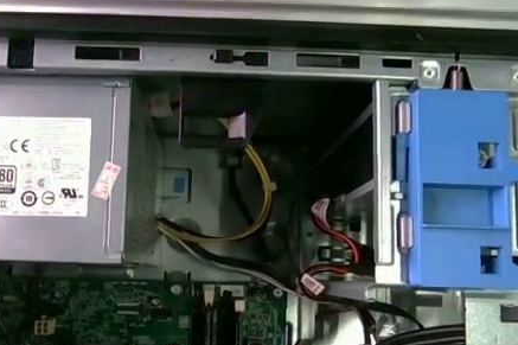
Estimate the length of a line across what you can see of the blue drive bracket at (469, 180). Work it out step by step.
Actual span ≈ 8.1 cm
Edge pixels: (469, 90), (469, 288)
Apparent span = 288 − 90 = 198 px
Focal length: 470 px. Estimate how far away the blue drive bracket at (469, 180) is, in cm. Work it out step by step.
Depth = focal length × actual span ÷ apparent span = 470 × 8.1 ÷ 198 = 19.2 cm
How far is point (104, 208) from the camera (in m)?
0.198
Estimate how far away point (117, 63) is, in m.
0.194
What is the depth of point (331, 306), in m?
0.349
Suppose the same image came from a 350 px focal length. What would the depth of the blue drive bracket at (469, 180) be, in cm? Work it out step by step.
Depth = focal length × actual span ÷ apparent span = 350 × 8.1 ÷ 198 = 14.3 cm
